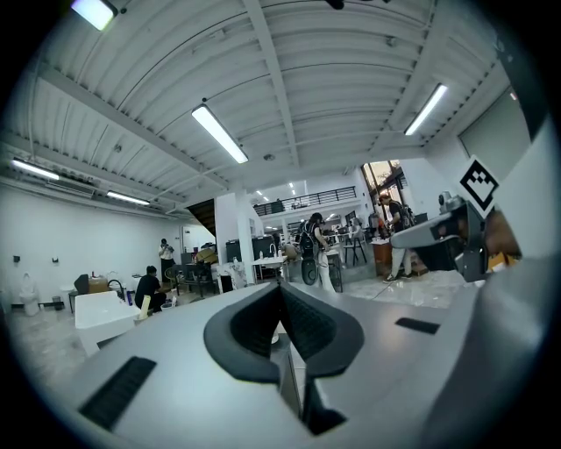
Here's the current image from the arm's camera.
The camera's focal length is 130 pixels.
### Could you estimate how much farther the surface at x=222, y=191 is from the camera than the surface at x=226, y=273? Use a full sentence.
Seen from the camera, the surface at x=222, y=191 lies further off than the surface at x=226, y=273 by about 0.79 m.

### what depth is the surface at x=287, y=113 at
Use a full sentence.
The scene depth at the surface at x=287, y=113 is 1.39 m.

### The surface at x=206, y=261 is further than the surface at x=257, y=142 by how much? Use a full sentence.
The distance from the camera to the surface at x=206, y=261 exceeds that to the surface at x=257, y=142 by 1.01 m.

